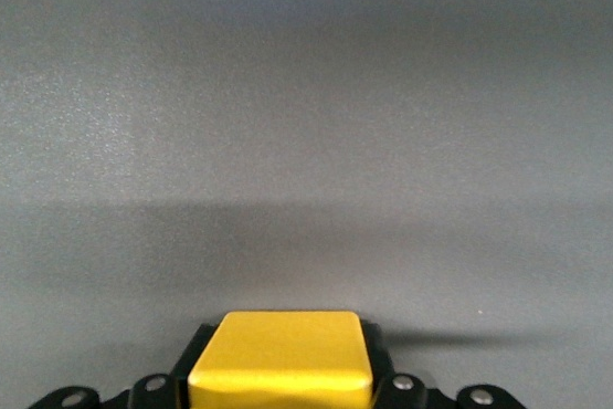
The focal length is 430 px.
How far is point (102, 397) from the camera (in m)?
0.16
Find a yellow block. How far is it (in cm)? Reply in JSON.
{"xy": [279, 381], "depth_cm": 10.6}
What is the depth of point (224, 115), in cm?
15.0
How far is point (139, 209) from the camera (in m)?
0.15
